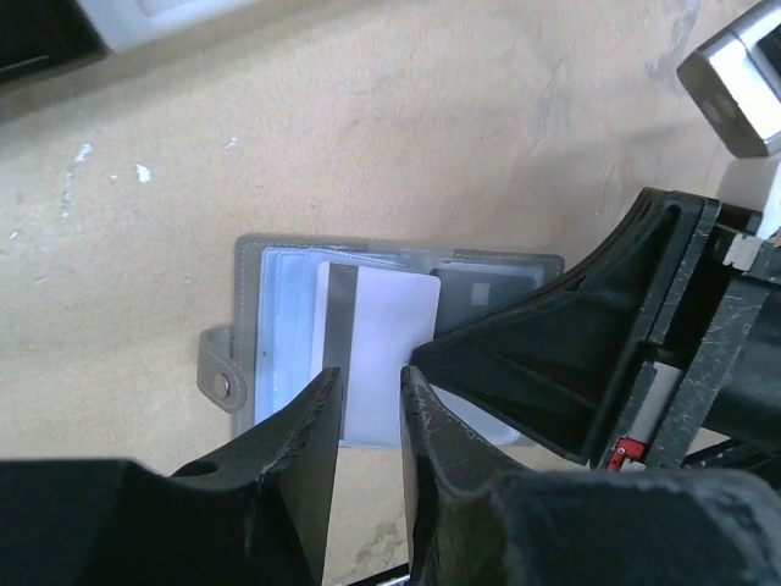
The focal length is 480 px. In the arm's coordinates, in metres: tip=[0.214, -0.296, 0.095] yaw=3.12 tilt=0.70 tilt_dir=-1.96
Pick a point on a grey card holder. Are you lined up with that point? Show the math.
Grey card holder: pixel (483, 283)
Going straight down, the gripper lands at: (330, 324)
Offset right in the image: about 0.075 m
Offset up in the image: about 0.016 m
Image right, in the arm's axes = (cos(yaw), sin(yaw)) = (cos(3.12), sin(3.12)) = (-1.000, 0.022)
Image up, in the arm's axes = (-sin(yaw), cos(yaw)) = (-0.022, -1.000)
Move = offset right * image right + offset up * image up = 0.075 * (-1.000, 0.022) + 0.016 * (-0.022, -1.000) = (-0.075, -0.014) m
Goal = tip + move = (0.214, -0.296) + (-0.075, -0.014) = (0.139, -0.310) m
Length of the move = sqrt((-0.075)^2 + (-0.014)^2) = 0.076 m
Lined up (within 0.02 m)? 0.076 >= 0.02, so no
